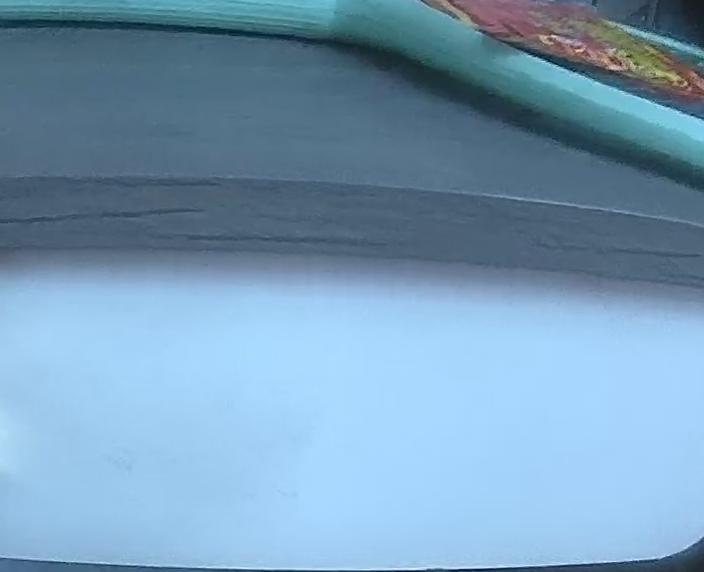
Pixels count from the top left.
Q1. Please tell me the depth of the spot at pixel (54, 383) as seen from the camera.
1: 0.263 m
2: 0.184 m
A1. 2

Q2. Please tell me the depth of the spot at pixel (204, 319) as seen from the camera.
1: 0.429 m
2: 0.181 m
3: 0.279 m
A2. 2

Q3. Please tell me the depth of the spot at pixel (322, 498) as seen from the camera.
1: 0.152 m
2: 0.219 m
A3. 2

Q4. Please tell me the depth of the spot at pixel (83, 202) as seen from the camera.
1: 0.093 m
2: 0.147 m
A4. 2

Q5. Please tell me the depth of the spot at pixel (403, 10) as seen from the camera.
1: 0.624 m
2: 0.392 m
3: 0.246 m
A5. 3

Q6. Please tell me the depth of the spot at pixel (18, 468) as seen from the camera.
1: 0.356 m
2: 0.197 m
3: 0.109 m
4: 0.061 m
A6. 2

